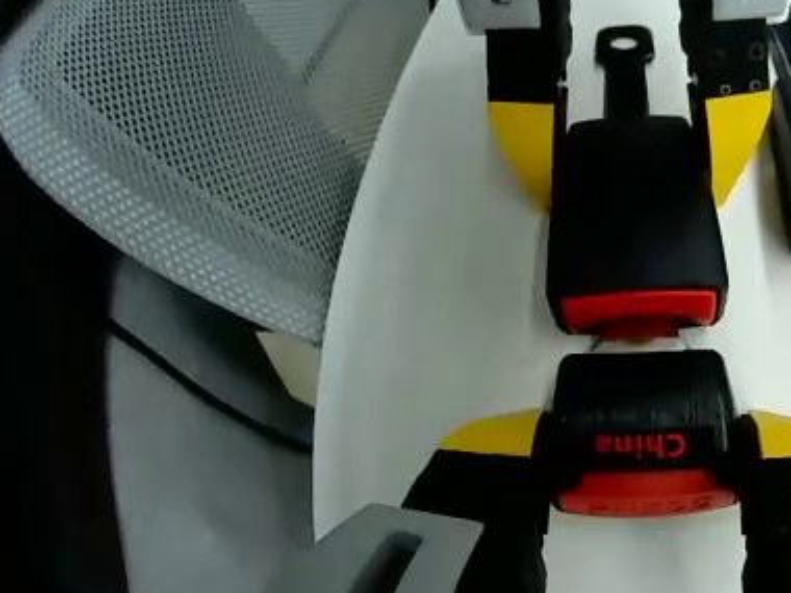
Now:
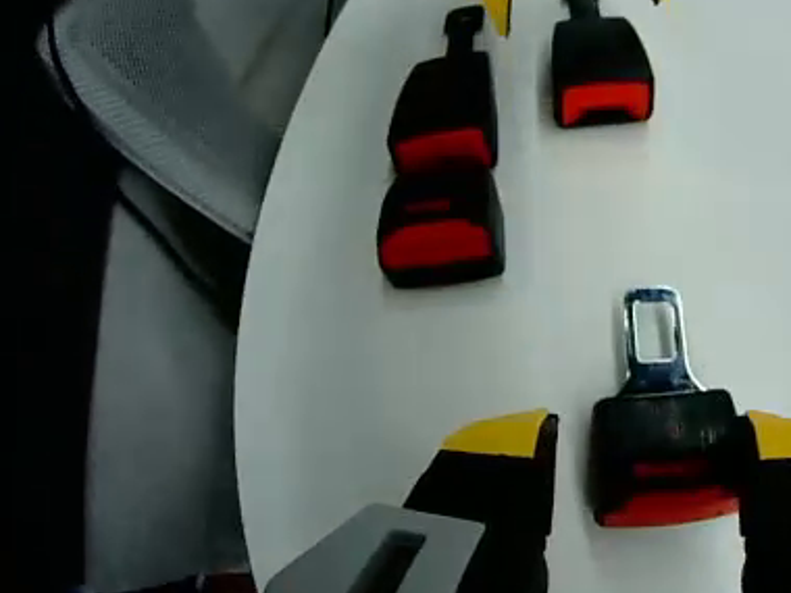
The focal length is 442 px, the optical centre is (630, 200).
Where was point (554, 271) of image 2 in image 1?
hidden
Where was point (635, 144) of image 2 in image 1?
out of view
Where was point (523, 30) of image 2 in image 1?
hidden
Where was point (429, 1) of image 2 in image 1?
hidden
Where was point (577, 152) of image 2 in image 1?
out of view
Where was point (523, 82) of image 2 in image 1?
hidden
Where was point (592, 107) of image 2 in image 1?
out of view
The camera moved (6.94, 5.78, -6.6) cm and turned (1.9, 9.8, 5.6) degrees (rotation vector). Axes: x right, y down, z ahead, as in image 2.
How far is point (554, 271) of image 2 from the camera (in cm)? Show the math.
Same point in image 1: hidden, so can't triangulate
Depth by eye ~ 18.5 cm
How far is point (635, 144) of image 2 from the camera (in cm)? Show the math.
Same point in image 1: out of view, so can't triangulate
Depth by eye ~ 22.6 cm
